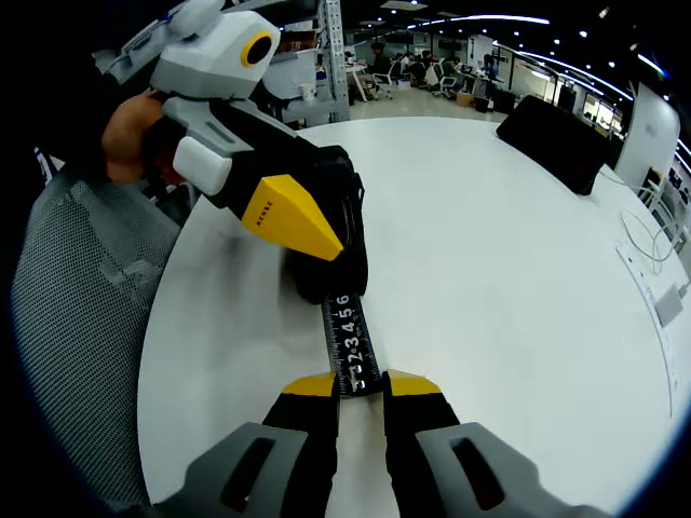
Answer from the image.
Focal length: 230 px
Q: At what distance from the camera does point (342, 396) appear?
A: approximately 107 mm
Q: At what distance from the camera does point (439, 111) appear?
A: approximately 2731 mm
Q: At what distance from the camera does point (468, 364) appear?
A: approximately 117 mm
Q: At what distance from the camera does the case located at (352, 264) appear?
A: approximately 132 mm
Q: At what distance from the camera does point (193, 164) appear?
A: approximately 84 mm
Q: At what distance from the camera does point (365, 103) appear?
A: approximately 3232 mm
